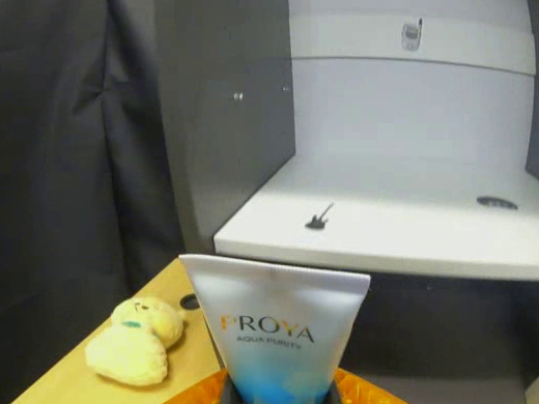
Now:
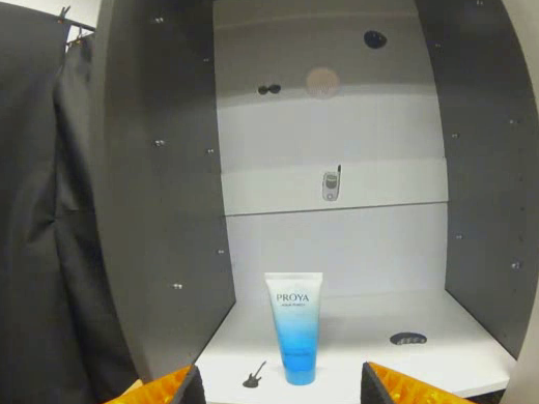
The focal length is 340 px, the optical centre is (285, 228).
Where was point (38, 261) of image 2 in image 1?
[82, 137]
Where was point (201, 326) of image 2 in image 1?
[256, 169]
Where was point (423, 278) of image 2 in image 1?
[503, 154]
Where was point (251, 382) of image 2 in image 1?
[315, 224]
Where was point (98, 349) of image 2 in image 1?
[140, 229]
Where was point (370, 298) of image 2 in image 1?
[446, 166]
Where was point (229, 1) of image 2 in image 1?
out of view
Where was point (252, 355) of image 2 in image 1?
[316, 198]
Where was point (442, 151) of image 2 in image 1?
[527, 27]
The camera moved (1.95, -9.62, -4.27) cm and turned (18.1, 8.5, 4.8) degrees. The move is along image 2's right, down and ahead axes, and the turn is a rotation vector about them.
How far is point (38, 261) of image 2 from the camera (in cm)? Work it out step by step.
Match in image 1: (82, 137)
Lens distortion: too large to triangulate
Estimated depth ≈ 74.3 cm
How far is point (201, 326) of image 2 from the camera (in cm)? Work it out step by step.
Match in image 1: (256, 169)
Lens distortion: too large to triangulate
Estimated depth ≈ 38.5 cm
